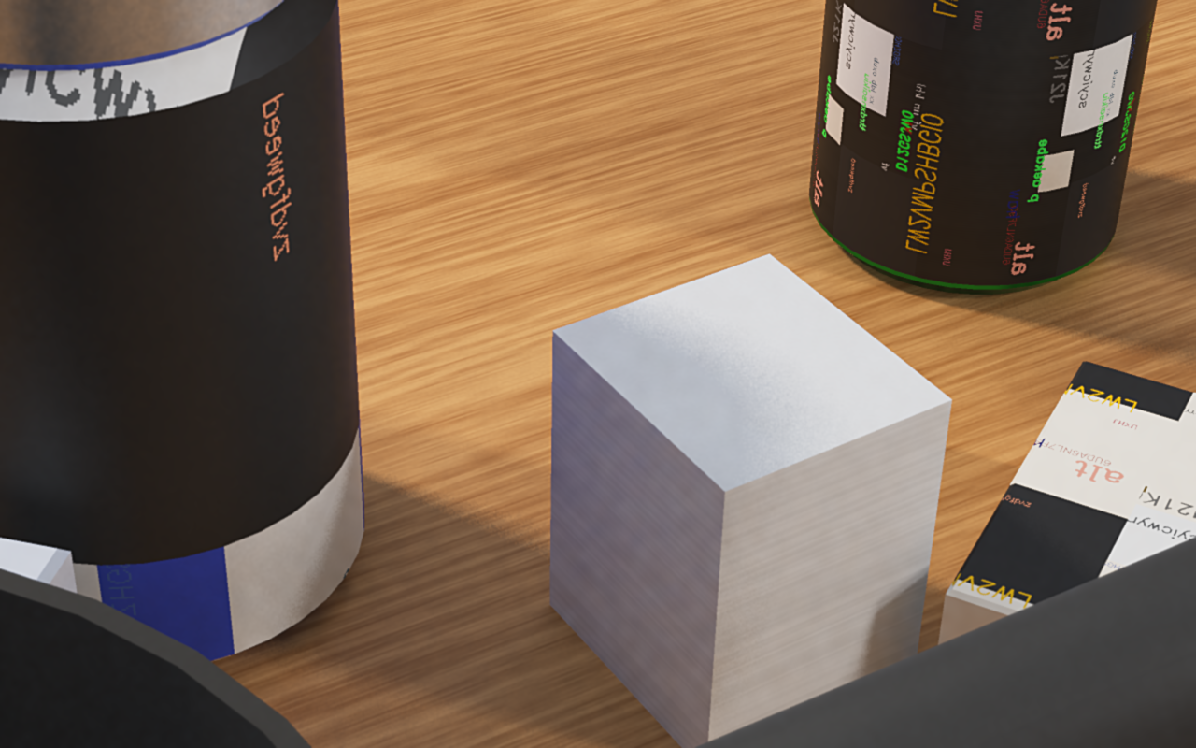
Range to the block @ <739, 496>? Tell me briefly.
The depth is 339 mm.
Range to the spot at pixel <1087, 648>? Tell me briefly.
The depth is 238 mm.
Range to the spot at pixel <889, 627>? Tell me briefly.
The depth is 379 mm.
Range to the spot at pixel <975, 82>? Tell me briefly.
The depth is 449 mm.
